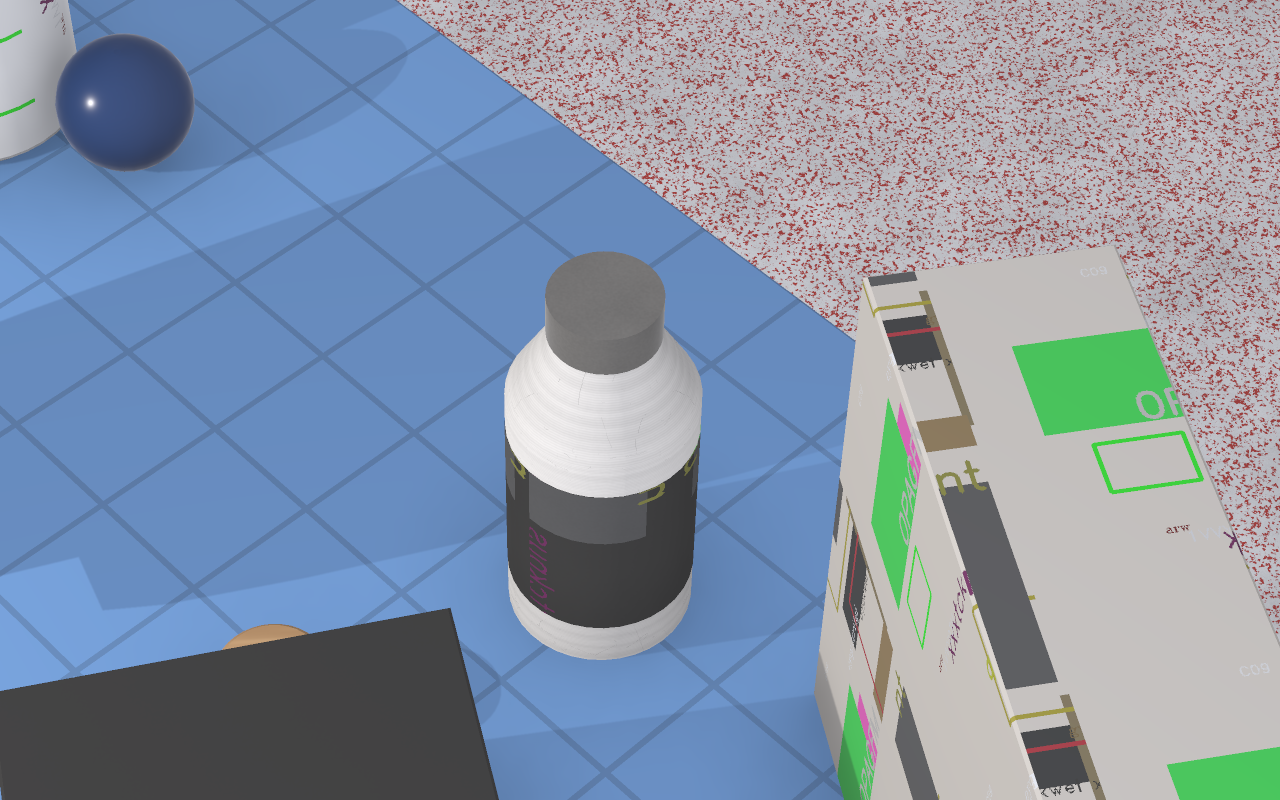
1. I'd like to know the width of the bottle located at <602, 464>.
50 mm.
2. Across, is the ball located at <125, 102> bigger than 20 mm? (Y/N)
Y.
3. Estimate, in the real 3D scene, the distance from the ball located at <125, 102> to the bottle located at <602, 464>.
236 mm.
